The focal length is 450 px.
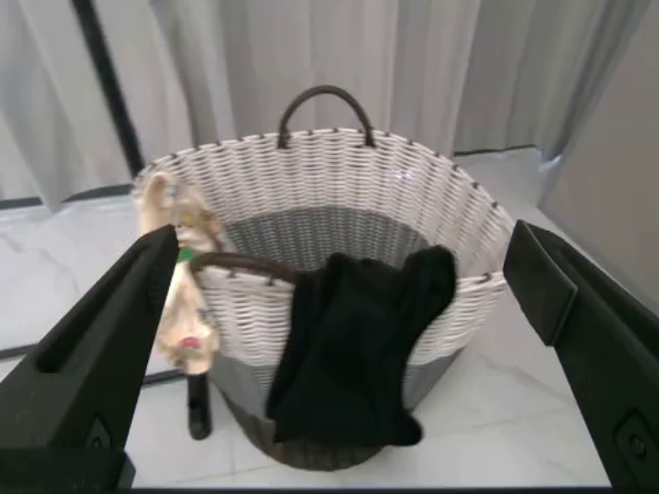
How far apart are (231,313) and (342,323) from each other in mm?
133

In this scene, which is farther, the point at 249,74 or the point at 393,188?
the point at 249,74

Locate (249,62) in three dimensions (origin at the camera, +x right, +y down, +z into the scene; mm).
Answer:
(-219, -500, 1192)

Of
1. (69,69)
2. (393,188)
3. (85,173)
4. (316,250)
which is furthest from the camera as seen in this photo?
(85,173)

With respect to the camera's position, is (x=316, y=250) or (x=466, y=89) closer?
(x=316, y=250)

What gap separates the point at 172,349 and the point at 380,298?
0.23 meters

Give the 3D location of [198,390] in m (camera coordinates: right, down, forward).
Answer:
(-0.247, 0.270, 0.823)

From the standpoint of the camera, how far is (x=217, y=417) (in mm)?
813

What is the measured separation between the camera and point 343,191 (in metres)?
0.74

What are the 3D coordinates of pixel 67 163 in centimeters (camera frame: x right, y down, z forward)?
(-77.6, -24.6, 127.8)

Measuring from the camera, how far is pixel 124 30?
1104 mm

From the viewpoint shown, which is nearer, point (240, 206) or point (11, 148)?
point (240, 206)

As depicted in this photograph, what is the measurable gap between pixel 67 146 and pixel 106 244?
1.133 ft

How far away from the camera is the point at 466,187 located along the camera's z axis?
1.935 ft

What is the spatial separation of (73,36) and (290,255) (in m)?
0.83

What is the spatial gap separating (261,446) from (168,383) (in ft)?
0.79

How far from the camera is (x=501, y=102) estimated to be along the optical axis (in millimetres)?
1450

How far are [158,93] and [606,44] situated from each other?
132.9cm

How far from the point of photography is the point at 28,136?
1.18 m

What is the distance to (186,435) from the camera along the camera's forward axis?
78.5cm

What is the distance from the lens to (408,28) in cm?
119.0

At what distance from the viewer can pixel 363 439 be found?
471 millimetres

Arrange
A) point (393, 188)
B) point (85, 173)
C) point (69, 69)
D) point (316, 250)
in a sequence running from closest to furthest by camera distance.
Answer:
point (393, 188), point (316, 250), point (69, 69), point (85, 173)
